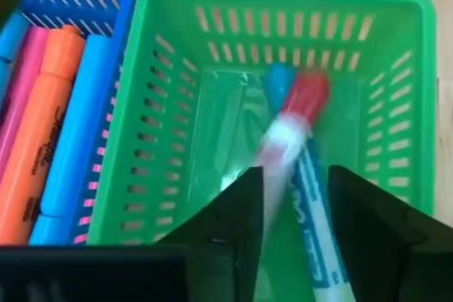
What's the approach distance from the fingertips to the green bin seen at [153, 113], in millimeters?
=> 31
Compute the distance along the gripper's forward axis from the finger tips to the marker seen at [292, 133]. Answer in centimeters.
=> 3.5
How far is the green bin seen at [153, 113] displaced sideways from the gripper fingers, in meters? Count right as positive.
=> -0.059
